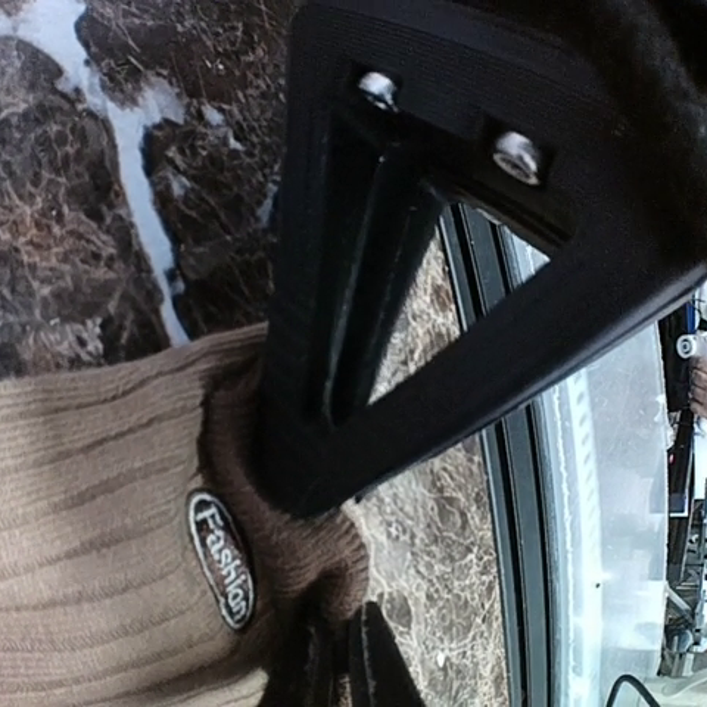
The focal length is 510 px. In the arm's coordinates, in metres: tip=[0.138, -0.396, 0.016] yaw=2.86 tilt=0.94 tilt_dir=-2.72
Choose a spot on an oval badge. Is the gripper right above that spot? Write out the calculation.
Oval badge: at (220, 548)
Going straight down, the gripper lands at: (313, 614)
Gap right in the picture ≈ -0.025 m
Gap up in the picture ≈ 0.020 m
Picture right, in the arm's axes = (cos(yaw), sin(yaw)) = (cos(2.86), sin(2.86)) = (-0.961, 0.278)
Picture up, in the arm's axes = (-sin(yaw), cos(yaw)) = (-0.278, -0.961)
Move = gap right × picture right + gap up × picture up = -0.025 × (-0.961, 0.278) + 0.020 × (-0.278, -0.961) = (0.018, -0.026) m
Goal = tip + move = (0.138, -0.396) + (0.018, -0.026) = (0.156, -0.422) m
Length of the move = √(0.018² + (-0.026)²) = 0.032 m
Lined up (within 0.02 m)? 0.032 ≥ 0.02, so no
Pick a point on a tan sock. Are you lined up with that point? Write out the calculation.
Tan sock: at (77, 548)
Going straight down, the gripper lands at: (313, 614)
Gap right in the picture ≈ -0.050 m
Gap up in the picture ≈ 0.023 m
Picture right, in the arm's axes = (cos(yaw), sin(yaw)) = (cos(2.86), sin(2.86)) = (-0.961, 0.278)
Picture up, in the arm's axes = (-sin(yaw), cos(yaw)) = (-0.278, -0.961)
Move = gap right × picture right + gap up × picture up = -0.050 × (-0.961, 0.278) + 0.023 × (-0.278, -0.961) = (0.042, -0.036) m
Goal = tip + move = (0.138, -0.396) + (0.042, -0.036) = (0.180, -0.432) m
Length of the move = √(0.042² + (-0.036)²) = 0.055 m
Lined up (within 0.02 m)? 0.055 ≥ 0.02, so no
